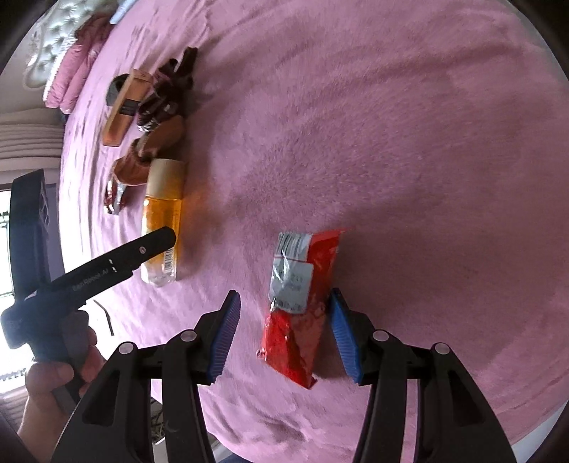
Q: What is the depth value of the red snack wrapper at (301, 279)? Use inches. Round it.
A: Estimated at 4 in.
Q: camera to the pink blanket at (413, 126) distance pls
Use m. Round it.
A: Looks like 0.10 m.
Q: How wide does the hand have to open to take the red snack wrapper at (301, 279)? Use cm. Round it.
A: About 3 cm across.
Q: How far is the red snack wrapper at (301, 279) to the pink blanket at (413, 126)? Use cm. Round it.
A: About 11 cm, straight-line.
